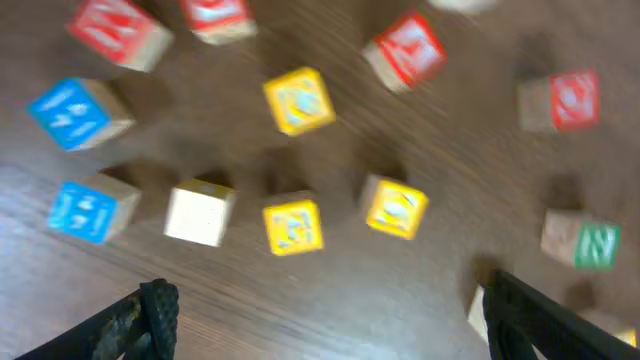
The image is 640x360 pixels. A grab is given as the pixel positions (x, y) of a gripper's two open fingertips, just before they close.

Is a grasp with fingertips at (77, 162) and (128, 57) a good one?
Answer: No

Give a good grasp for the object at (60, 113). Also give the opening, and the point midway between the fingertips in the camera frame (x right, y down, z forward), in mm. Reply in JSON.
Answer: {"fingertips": [[37, 86], [149, 143]], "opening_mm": 70, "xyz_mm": [-138, -40, 198]}

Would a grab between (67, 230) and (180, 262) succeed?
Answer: No

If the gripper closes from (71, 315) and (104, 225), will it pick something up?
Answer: No

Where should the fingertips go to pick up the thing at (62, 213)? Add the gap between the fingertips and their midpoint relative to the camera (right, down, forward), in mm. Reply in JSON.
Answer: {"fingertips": [[96, 252], [150, 167]], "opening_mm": 69, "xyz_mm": [-129, 20, 210]}

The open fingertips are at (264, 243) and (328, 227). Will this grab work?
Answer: Yes

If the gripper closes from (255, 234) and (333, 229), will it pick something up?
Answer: Yes

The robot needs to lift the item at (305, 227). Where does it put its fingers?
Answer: [[254, 223], [331, 209]]

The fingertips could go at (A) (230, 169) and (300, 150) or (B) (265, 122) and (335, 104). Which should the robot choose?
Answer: B

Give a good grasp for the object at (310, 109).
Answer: [[259, 117], [335, 89]]

